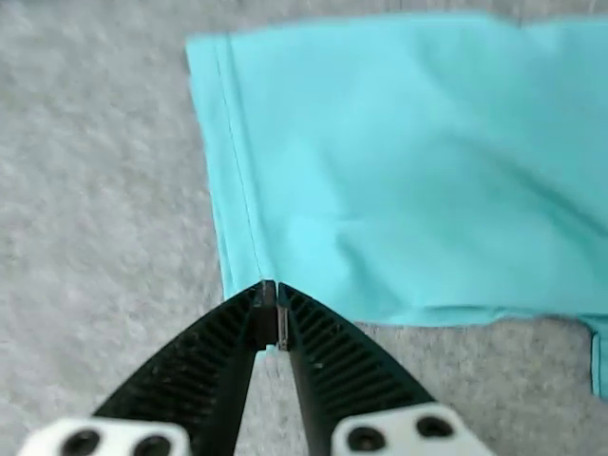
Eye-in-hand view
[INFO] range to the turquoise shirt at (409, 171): 20.1 centimetres
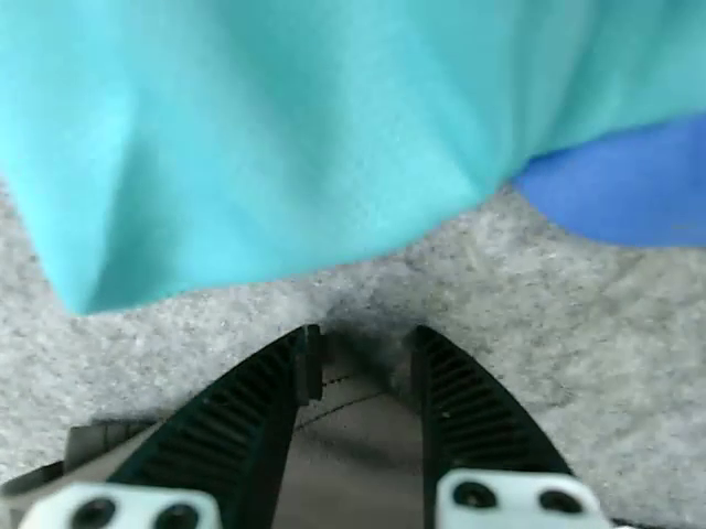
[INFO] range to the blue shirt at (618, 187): 9.7 centimetres
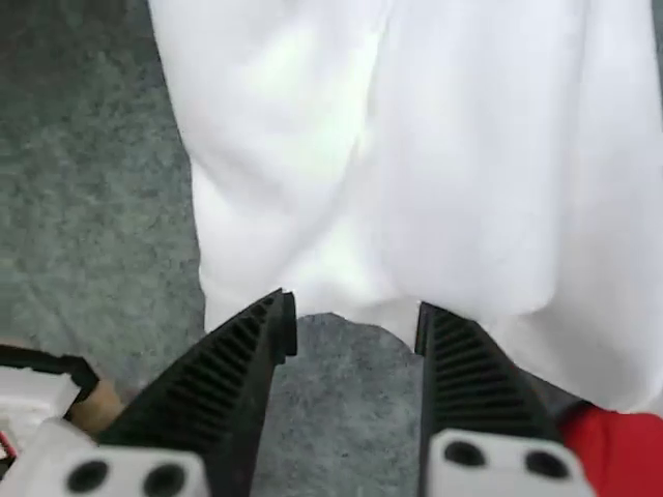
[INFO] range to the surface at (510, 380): 9.4 centimetres
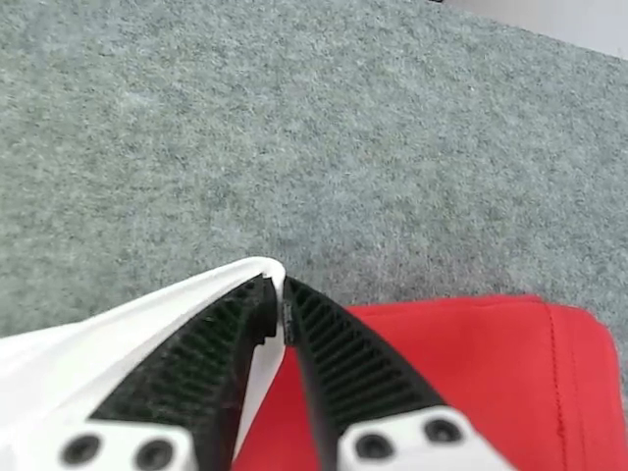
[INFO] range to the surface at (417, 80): 23.6 centimetres
